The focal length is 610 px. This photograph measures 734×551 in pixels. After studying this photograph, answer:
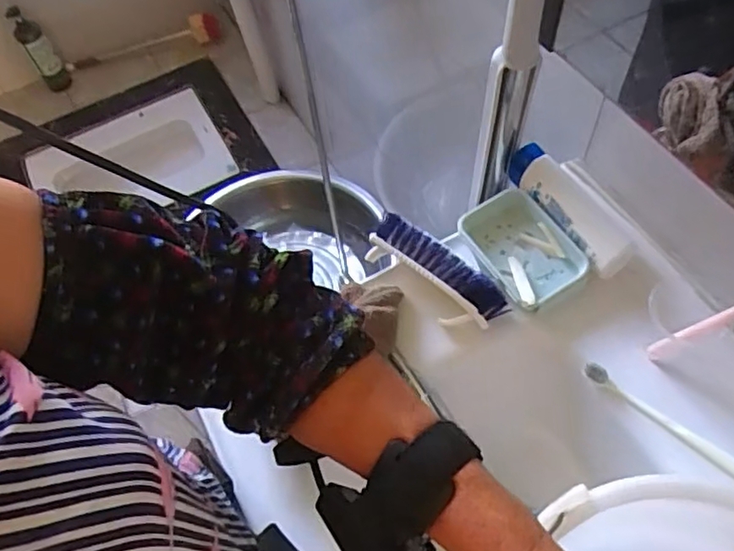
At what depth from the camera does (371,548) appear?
299 mm

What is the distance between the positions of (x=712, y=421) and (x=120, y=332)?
0.519 meters

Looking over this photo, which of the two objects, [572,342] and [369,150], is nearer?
[572,342]

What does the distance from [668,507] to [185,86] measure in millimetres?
1793

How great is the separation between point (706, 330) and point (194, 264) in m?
0.447

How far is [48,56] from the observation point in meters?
1.868

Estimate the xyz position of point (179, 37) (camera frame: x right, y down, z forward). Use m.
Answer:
(-0.625, -0.794, 2.034)

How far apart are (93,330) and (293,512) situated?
0.333 metres

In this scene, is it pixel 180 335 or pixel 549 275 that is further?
pixel 549 275

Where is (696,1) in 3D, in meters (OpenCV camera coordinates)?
(0.826, -0.688, 1.530)

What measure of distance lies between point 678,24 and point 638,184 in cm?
121.5

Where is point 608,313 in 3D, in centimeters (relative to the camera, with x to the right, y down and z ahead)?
(23.5, 3.7, 59.3)

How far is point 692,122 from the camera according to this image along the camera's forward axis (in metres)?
0.646

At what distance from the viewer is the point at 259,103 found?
187.5 centimetres

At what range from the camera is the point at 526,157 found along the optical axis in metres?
0.653

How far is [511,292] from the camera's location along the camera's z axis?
60.4cm

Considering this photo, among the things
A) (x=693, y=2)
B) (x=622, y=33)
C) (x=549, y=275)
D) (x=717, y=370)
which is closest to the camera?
(x=717, y=370)

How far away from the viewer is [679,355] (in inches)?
22.03

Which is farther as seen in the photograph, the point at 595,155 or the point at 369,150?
the point at 369,150

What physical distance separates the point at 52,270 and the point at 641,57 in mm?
1852

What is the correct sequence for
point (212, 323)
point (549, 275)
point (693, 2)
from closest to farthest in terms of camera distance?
point (212, 323) → point (549, 275) → point (693, 2)

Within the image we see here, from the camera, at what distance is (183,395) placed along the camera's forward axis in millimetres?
316

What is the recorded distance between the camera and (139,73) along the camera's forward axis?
1.929 m
